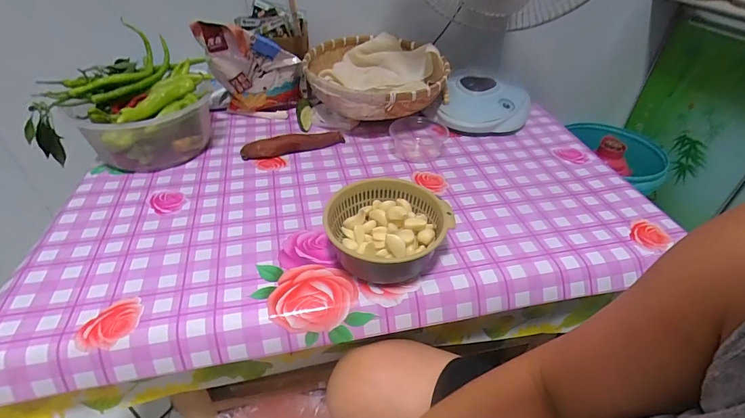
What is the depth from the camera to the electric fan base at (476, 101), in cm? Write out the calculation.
Edges: (435, 111), (530, 111)
Real size across the line of sight ≈ 20.2 cm
Size in pixels = 530 − 435 = 95 px
Focal length ≈ 380 px
Distance = focal length × real size / size in pixels = 380 × 20.2 / 95 = 80.8 cm
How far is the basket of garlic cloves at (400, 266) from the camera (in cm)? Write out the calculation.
Edges: (322, 224), (455, 224)
Real size across the line of sight ≈ 17.8 cm
Size in pixels = 455 − 322 = 133 px
Distance = focal length × real size / size in pixels = 380 × 17.8 / 133 = 50.9 cm
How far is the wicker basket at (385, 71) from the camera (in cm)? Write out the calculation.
Edges: (306, 82), (449, 67)
Real size across the line of sight ≈ 30.3 cm
Size in pixels = √((449 − 306)² + (82 − 67)²) = 144 px
Distance = focal length × real size / size in pixels = 380 × 30.3 / 144 = 80.0 cm
